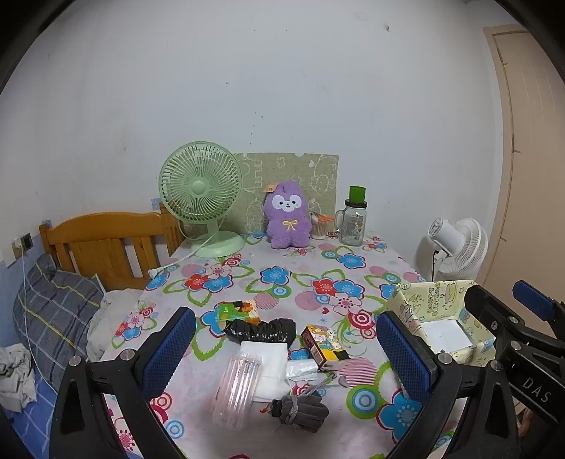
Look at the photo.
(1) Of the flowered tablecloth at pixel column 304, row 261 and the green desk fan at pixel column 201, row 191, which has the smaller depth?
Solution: It looks like the green desk fan is nearer.
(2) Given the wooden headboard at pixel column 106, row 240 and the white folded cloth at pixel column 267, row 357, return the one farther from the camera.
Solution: The wooden headboard.
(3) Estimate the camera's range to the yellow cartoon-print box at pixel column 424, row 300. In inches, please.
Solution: The camera is 12.2 in from the yellow cartoon-print box at pixel column 424, row 300.
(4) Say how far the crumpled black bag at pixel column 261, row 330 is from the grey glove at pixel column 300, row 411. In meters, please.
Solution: Estimated: 0.152 m.
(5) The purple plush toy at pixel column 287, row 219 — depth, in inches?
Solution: It's roughly 25.5 in from the lens.
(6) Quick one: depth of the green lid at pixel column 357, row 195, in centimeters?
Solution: Roughly 62.7 cm.
